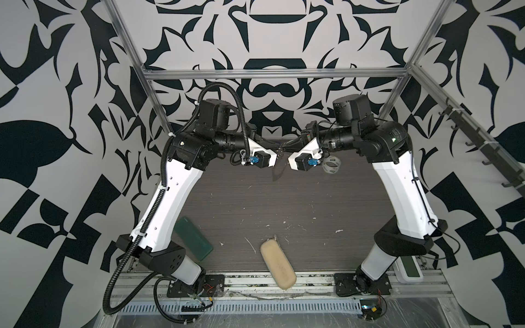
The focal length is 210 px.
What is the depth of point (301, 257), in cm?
81.9
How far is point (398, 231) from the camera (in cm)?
48.7
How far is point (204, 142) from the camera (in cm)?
43.1
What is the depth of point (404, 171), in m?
0.41
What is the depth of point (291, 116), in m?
1.16
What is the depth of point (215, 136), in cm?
46.1
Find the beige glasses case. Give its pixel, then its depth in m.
(278, 263), 0.766 m
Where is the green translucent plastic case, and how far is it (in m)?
(194, 238), 0.853 m
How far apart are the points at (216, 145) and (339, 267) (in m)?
0.69
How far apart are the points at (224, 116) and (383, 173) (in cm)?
36.0
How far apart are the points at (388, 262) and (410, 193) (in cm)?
25.4
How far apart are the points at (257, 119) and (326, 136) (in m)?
0.72
